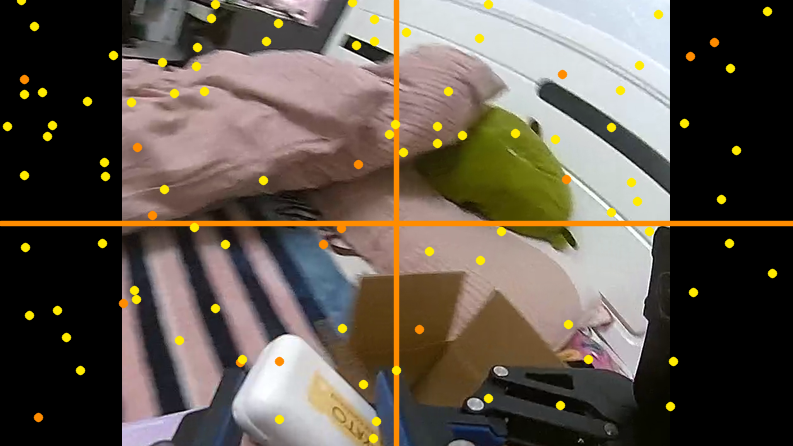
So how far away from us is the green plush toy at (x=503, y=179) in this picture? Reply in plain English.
The green plush toy at (x=503, y=179) lies at roughly 70.9 centimeters from the camera.
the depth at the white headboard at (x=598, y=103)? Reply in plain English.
In this image, the depth of the white headboard at (x=598, y=103) is roughly 77.0 centimeters.
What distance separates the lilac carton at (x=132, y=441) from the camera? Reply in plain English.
From where the picture was taken, the lilac carton at (x=132, y=441) is about 20.1 centimeters away.
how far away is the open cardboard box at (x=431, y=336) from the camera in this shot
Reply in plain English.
The open cardboard box at (x=431, y=336) appears at a camera distance of 34.2 centimeters.
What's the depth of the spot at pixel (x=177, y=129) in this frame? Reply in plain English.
The distance between the lens and the spot at pixel (x=177, y=129) is 42.4 centimeters.
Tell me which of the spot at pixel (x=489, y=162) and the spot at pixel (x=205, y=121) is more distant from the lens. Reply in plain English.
Comparing the spot at pixel (x=205, y=121) and the spot at pixel (x=489, y=162), the more distant object is the spot at pixel (x=489, y=162).
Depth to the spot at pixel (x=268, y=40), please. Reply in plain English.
Measured from the camera, the spot at pixel (x=268, y=40) is 126.5 centimeters away.
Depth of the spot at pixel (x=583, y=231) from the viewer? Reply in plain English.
From the viewpoint of this photo, the spot at pixel (x=583, y=231) is 77.3 centimeters away.
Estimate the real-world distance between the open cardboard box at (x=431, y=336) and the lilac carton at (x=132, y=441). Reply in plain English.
Between the open cardboard box at (x=431, y=336) and the lilac carton at (x=132, y=441), the distance is 27.0 centimeters.
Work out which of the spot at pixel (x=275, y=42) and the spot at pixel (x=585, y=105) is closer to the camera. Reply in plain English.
Between the spot at pixel (x=275, y=42) and the spot at pixel (x=585, y=105), the one closer to the camera is the spot at pixel (x=585, y=105).
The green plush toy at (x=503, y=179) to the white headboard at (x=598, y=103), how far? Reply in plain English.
The straight-line distance between the green plush toy at (x=503, y=179) and the white headboard at (x=598, y=103) is 33.6 centimeters.
